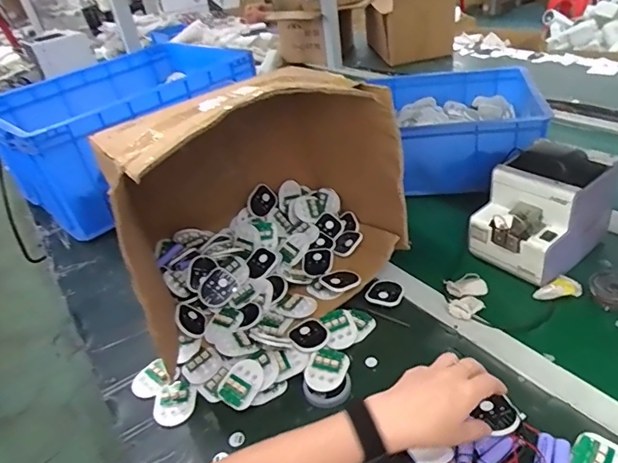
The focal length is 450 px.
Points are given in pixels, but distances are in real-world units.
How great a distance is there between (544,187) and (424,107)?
1.494 feet

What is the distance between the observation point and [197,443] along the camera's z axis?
0.519 metres

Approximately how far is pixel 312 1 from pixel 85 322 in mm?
1460

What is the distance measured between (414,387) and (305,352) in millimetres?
196

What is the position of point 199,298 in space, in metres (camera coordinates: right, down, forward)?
(-0.162, 0.099, 0.671)

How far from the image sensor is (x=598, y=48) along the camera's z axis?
1.703 metres

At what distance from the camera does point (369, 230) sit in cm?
73.6

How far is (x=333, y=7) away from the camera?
1.618 metres

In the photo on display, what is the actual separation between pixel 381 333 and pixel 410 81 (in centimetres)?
63.3

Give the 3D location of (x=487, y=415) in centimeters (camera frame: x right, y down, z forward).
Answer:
(18.9, 19.5, 48.0)

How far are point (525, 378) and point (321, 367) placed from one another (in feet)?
0.777

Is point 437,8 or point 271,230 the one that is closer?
point 271,230

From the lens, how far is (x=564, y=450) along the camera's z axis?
1.439 ft

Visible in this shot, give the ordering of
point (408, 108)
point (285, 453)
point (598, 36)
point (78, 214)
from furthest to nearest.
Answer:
point (598, 36) > point (408, 108) > point (78, 214) > point (285, 453)

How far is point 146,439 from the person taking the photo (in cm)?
53.2

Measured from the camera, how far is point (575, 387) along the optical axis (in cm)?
50.2

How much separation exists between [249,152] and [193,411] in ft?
1.247

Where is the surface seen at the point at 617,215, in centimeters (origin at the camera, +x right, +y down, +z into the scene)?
(47.1, -2.5, 69.2)

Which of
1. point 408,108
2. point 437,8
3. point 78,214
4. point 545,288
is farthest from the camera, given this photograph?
point 437,8

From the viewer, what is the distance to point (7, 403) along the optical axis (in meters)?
1.634

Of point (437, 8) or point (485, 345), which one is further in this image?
point (437, 8)

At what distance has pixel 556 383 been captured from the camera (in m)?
0.511
